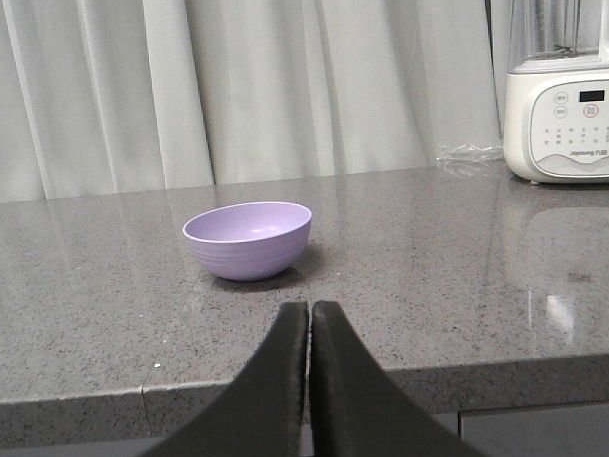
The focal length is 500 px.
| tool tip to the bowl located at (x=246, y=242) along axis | 0.31 m |
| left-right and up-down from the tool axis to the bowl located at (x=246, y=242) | left: 0.05 m and down: 0.11 m |
